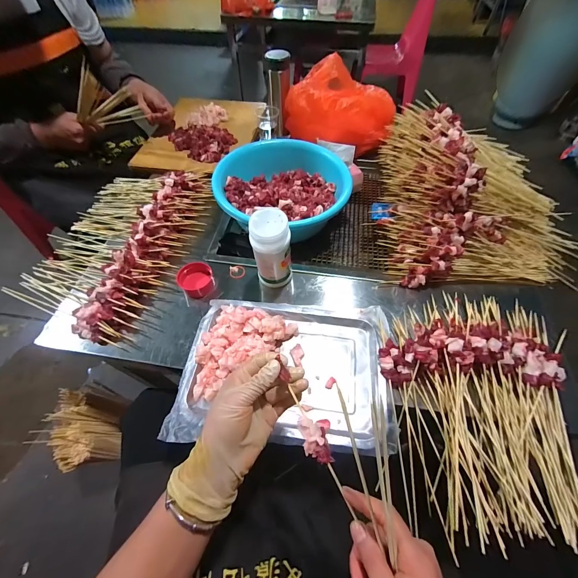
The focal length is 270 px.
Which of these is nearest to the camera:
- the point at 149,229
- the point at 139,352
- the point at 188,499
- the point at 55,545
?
the point at 188,499

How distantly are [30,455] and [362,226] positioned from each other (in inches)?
48.44

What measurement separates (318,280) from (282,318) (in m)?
0.12

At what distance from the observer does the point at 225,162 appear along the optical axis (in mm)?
591

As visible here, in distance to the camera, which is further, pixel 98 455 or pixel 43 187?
pixel 43 187

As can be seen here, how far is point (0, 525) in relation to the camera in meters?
0.74

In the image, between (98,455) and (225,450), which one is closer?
(225,450)

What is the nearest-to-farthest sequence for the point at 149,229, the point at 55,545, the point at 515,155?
the point at 149,229
the point at 515,155
the point at 55,545

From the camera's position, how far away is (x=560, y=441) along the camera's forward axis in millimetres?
376

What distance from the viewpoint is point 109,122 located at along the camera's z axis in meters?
0.77

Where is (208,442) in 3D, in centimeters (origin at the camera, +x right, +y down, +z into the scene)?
(-7.4, 14.2, 25.1)

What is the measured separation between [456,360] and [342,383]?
0.543 feet

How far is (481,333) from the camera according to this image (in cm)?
39.5

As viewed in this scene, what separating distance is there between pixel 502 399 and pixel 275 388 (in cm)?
34.4

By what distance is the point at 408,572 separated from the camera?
21.0 cm

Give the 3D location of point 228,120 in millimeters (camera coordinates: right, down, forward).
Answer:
(-190, -527, 842)

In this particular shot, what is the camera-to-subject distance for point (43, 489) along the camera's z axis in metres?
0.81

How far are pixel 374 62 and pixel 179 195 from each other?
6.990 ft

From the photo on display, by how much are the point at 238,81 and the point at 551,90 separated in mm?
2085

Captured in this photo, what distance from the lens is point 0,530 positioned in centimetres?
73.5

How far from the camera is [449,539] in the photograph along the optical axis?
0.34m

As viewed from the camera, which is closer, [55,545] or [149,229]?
[149,229]

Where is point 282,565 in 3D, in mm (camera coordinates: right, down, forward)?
(-10, 401, 391)
